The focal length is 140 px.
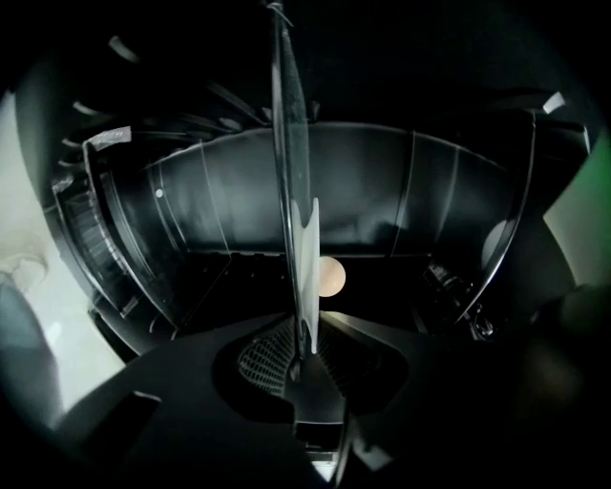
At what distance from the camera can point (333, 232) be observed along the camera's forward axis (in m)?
0.324

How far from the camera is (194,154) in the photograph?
0.242m

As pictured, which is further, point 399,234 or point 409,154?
point 399,234

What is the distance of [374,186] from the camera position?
0.857 feet

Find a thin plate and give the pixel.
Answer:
[304, 244]

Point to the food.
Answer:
(332, 277)

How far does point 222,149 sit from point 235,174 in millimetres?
59

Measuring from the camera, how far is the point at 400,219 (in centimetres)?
28.9

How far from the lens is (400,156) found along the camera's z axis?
0.222 metres

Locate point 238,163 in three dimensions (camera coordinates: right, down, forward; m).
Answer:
(-0.137, -0.162, 0.255)

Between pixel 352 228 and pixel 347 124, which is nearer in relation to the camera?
pixel 347 124

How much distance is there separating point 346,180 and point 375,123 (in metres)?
0.119

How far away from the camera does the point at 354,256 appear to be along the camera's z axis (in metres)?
0.350

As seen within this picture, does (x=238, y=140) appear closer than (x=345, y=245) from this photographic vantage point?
Yes

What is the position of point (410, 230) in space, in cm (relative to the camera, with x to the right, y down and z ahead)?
(24.9, -3.1, 30.0)

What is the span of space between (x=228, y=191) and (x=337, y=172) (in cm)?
23.5

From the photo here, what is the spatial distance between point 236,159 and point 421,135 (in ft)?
1.206

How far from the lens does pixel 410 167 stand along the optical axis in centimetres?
22.9

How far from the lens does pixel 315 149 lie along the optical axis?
0.775ft
